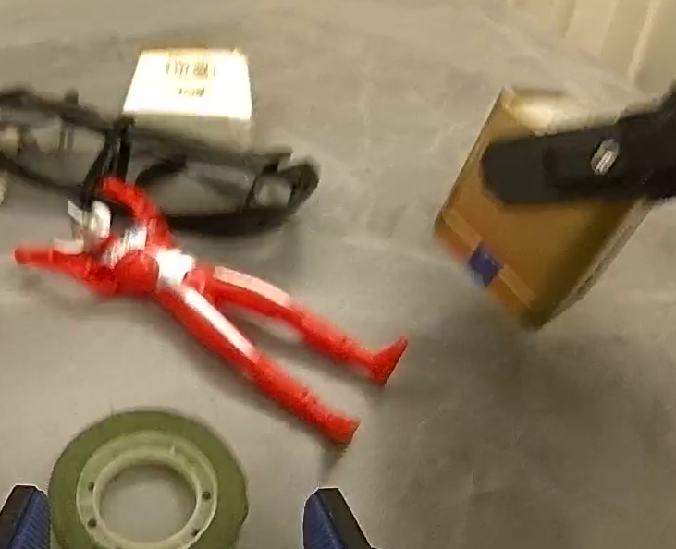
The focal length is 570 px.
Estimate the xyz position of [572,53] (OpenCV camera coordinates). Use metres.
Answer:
(0.251, -0.224, 0.517)

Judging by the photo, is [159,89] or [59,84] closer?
[159,89]

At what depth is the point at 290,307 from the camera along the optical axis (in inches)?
6.73

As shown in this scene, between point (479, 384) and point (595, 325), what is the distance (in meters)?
0.071

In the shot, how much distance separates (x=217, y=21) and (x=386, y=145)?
0.182 meters

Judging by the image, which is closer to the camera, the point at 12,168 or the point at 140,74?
the point at 12,168

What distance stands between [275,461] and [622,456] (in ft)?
0.400

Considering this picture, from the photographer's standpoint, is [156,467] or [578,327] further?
[578,327]

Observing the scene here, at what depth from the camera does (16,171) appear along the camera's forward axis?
0.627ft

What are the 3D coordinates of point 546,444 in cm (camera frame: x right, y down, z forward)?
(7.0, 5.0, 17.0)

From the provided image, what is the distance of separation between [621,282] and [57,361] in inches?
9.30

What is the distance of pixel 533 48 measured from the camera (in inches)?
19.08

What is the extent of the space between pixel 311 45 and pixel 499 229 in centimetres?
25.2

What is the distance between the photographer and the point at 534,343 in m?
0.200

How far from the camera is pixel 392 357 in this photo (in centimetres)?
16.7

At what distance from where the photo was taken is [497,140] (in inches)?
5.67

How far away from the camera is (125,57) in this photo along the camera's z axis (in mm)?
308

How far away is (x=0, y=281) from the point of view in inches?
6.60

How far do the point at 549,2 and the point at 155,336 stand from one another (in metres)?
1.887

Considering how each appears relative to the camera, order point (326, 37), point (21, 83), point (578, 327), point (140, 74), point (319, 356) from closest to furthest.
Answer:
1. point (319, 356)
2. point (578, 327)
3. point (140, 74)
4. point (21, 83)
5. point (326, 37)

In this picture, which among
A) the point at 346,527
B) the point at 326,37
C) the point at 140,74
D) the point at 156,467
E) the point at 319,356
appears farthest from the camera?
the point at 326,37

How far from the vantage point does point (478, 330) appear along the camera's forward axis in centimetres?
19.7

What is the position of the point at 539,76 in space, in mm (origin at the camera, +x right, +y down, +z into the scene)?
(171, -160, 425)
